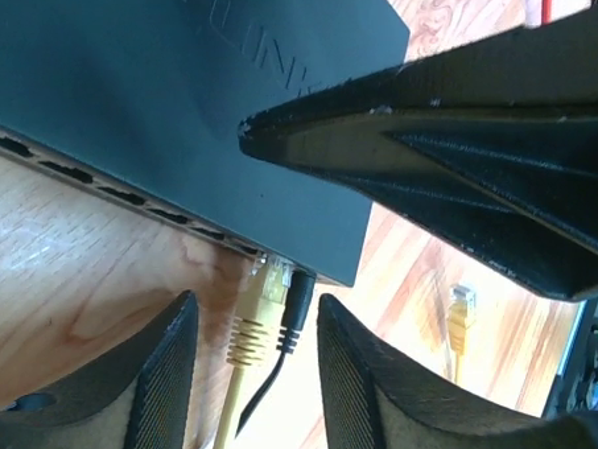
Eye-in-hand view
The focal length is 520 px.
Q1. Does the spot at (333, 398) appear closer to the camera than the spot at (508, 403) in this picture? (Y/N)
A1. Y

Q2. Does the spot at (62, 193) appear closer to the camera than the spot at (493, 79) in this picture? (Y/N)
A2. N

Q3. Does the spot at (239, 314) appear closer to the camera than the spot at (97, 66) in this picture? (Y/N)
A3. N

